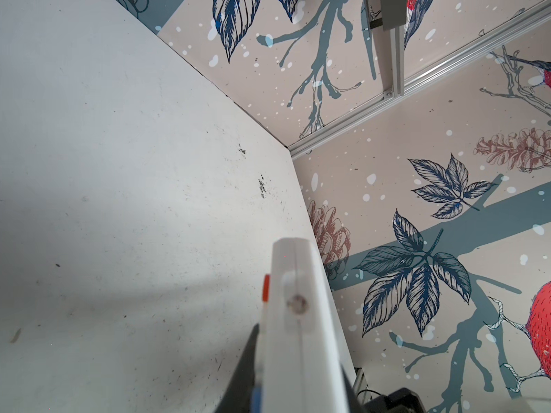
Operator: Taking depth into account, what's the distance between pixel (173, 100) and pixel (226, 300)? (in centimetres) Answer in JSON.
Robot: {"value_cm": 30.9}
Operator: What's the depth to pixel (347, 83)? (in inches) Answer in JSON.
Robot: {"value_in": 27.3}
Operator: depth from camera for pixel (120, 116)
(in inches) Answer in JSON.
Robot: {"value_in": 11.5}
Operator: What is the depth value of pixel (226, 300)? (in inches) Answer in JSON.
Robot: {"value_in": 13.1}
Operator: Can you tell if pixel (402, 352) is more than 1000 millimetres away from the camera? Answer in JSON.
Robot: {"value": false}
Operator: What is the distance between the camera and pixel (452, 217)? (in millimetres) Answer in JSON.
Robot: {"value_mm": 627}
